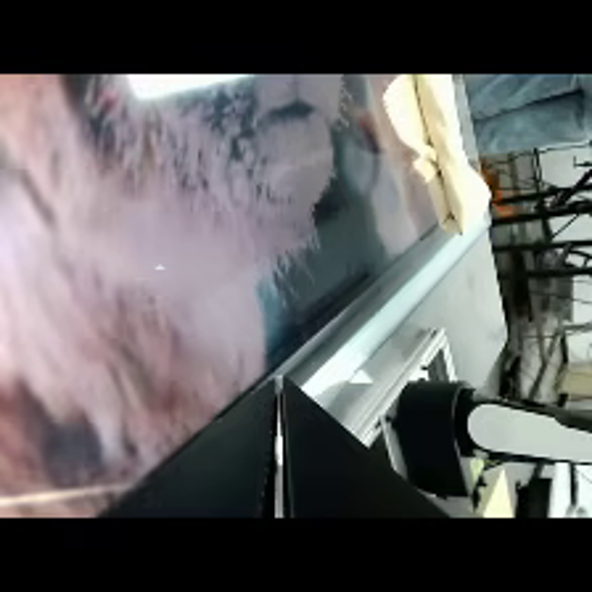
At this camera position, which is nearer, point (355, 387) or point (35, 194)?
point (35, 194)

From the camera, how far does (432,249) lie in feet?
3.189

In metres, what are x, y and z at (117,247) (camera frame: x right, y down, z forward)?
(-0.116, -0.043, 0.464)

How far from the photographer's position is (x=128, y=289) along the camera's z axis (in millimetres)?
471

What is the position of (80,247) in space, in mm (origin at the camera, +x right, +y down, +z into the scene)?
(-134, -41, 435)

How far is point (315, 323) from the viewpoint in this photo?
69.7 cm

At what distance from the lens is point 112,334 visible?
456mm

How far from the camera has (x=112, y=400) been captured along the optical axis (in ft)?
1.490

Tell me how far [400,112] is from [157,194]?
502 mm

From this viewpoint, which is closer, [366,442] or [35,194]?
[35,194]

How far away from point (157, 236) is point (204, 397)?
0.465 feet

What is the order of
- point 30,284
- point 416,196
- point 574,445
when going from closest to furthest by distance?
point 30,284 < point 574,445 < point 416,196

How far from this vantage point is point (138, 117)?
48.4 cm

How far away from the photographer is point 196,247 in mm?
537

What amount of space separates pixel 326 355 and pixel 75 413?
0.330 m

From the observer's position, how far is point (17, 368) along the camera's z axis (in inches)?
15.31

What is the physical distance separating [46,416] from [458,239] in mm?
805

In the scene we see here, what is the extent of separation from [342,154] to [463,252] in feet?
1.335

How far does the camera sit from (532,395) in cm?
406.0

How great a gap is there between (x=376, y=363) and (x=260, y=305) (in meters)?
0.238

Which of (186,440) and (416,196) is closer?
(186,440)

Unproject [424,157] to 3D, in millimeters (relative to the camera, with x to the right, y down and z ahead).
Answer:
(221, -223, 946)

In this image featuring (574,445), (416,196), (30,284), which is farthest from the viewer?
(416,196)
